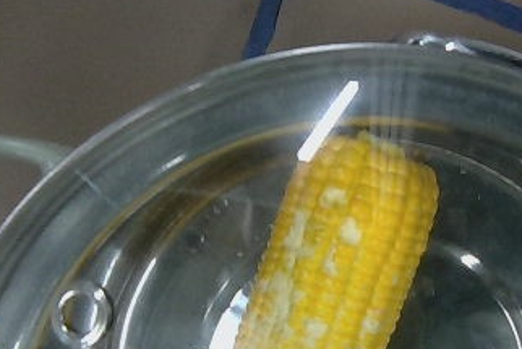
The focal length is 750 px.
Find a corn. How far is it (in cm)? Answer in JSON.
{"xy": [357, 213], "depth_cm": 22.8}
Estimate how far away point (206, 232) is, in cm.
26.8
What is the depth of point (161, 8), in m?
0.32
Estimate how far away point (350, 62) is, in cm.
18.9
